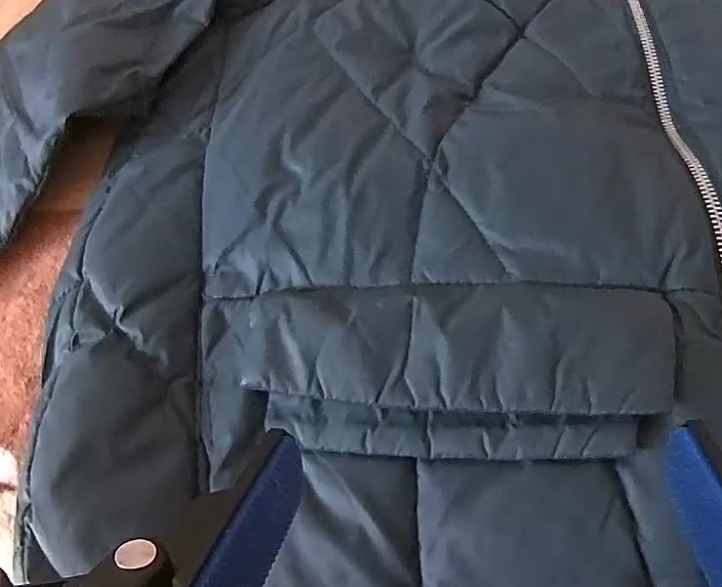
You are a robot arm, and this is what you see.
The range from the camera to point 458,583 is 16.9 cm.
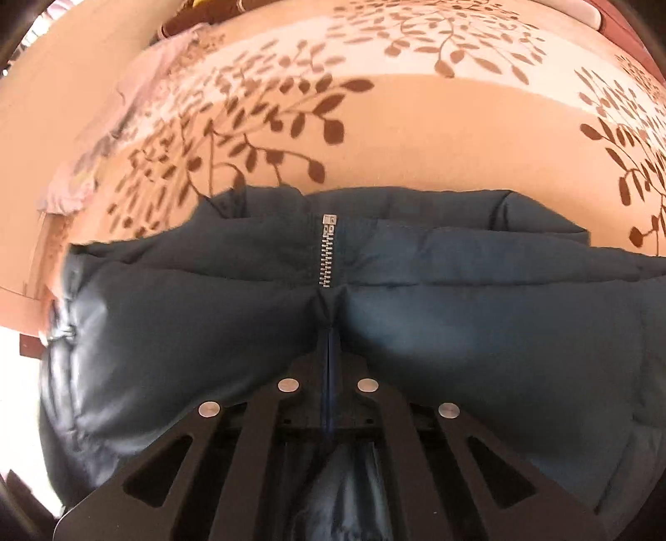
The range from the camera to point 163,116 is 30.9 cm.
